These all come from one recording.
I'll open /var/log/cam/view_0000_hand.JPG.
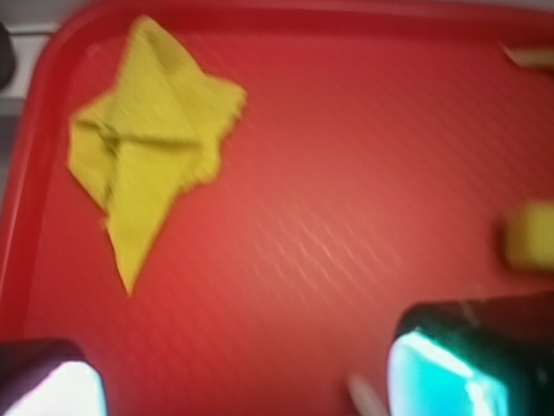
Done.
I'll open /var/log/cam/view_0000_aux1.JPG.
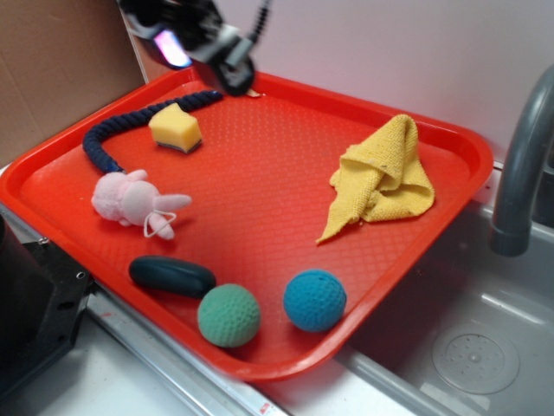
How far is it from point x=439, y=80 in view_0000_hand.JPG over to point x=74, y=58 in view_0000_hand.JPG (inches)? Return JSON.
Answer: {"answer_in": 8.4}
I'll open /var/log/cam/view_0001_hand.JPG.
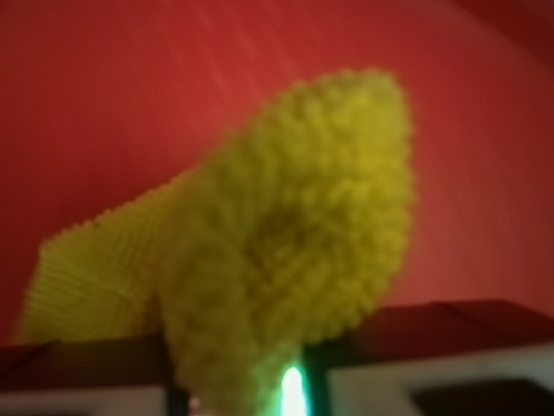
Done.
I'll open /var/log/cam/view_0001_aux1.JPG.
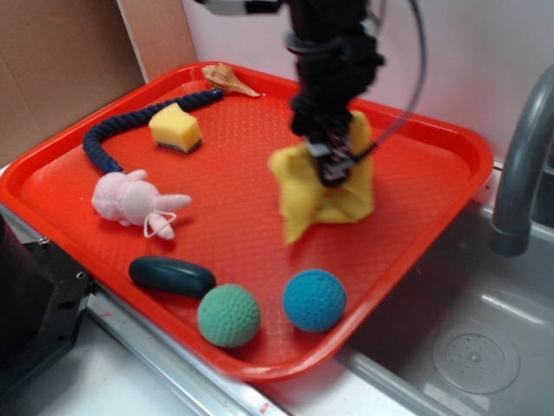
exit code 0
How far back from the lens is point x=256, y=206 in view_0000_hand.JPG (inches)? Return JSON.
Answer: {"answer_in": 8.5}
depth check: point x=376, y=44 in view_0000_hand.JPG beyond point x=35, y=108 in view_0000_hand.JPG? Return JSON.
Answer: {"answer": true}
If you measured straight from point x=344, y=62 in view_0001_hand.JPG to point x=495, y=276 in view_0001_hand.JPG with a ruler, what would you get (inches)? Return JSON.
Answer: {"answer_in": 2.7}
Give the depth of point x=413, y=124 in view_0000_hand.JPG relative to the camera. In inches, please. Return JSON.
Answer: {"answer_in": 9.1}
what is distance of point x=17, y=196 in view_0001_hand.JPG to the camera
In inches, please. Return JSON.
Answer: {"answer_in": 3.6}
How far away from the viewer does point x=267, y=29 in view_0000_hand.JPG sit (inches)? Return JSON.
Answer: {"answer_in": 9.3}
